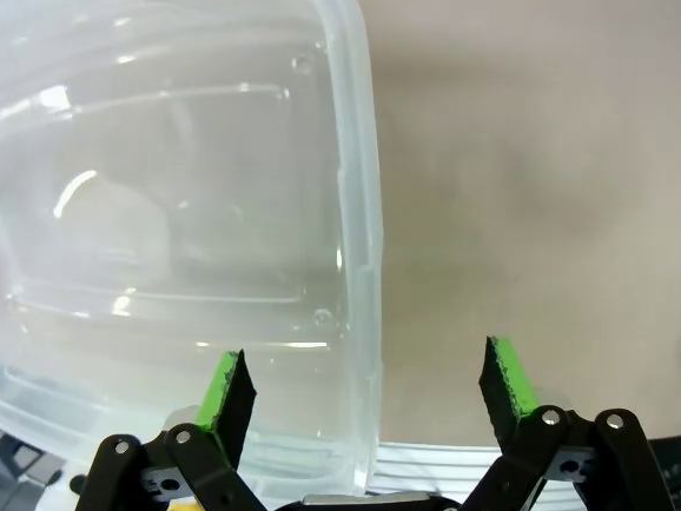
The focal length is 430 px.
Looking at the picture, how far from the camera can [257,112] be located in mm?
188

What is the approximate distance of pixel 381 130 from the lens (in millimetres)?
183

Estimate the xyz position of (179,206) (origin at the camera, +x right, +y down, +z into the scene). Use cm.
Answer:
(-8.5, -2.6, 21.6)

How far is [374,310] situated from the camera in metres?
0.223

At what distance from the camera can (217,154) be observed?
200 mm

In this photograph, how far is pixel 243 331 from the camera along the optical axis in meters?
0.244

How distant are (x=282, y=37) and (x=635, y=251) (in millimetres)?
200

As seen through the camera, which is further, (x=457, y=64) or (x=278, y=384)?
(x=278, y=384)

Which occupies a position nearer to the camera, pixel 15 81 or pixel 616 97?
pixel 616 97

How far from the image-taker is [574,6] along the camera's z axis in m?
0.142

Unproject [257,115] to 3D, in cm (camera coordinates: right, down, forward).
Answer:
(-3.9, -6.4, 18.9)

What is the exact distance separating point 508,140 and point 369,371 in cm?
14.6

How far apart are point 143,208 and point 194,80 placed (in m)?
0.078

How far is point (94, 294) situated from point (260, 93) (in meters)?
0.179

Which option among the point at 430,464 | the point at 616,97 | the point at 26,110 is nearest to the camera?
the point at 616,97

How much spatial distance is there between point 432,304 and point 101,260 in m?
0.201

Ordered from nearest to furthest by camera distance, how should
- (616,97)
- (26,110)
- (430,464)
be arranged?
(616,97) → (26,110) → (430,464)

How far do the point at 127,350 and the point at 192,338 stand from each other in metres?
0.062

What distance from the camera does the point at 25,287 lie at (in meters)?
0.271

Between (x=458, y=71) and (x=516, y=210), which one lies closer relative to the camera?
(x=458, y=71)

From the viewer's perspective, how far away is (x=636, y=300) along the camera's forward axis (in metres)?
0.193

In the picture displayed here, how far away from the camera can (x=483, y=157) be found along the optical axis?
0.179 meters

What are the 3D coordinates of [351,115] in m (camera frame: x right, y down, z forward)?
(0.005, -0.061, 0.182)
